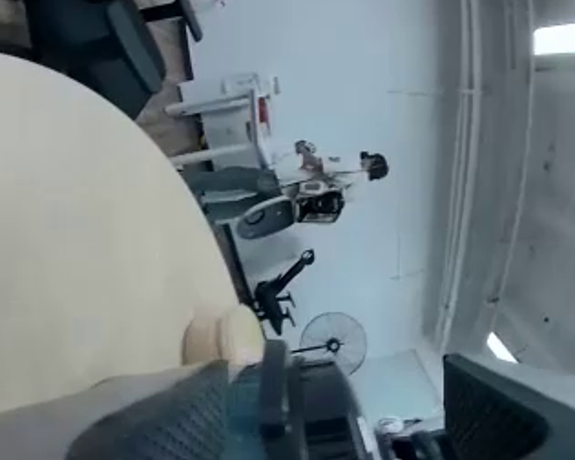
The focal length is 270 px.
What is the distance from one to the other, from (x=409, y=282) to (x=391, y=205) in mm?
1319

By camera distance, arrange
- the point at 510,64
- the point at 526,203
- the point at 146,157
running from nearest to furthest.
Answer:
the point at 146,157 → the point at 510,64 → the point at 526,203

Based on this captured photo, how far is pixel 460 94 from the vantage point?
231.2 centimetres

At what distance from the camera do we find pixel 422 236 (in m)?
3.455

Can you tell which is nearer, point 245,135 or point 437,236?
point 245,135

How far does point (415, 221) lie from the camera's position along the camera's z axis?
10.995 feet

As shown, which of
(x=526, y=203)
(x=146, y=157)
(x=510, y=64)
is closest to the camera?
(x=146, y=157)

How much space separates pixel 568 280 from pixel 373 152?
111.12 inches

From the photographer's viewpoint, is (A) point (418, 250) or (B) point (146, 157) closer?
(B) point (146, 157)

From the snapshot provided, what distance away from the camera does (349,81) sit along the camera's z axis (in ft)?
8.578

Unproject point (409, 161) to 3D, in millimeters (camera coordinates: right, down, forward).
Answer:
(1440, -827, 3005)

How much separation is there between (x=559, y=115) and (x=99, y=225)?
3.732 m

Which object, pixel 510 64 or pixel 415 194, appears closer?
pixel 510 64

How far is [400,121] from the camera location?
280.3 cm

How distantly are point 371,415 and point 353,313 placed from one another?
1.499 metres

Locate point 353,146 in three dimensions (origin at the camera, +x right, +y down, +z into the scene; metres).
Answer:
(0.713, -0.930, 2.915)

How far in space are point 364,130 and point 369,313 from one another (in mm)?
2653

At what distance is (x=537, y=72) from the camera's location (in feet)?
6.664

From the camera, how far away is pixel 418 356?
3898mm

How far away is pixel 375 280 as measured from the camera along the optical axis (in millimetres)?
3705

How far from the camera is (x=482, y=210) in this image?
3042 millimetres

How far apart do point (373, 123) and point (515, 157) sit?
1.770 m

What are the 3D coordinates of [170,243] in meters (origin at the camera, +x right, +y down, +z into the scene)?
(-0.194, 0.023, 0.453)
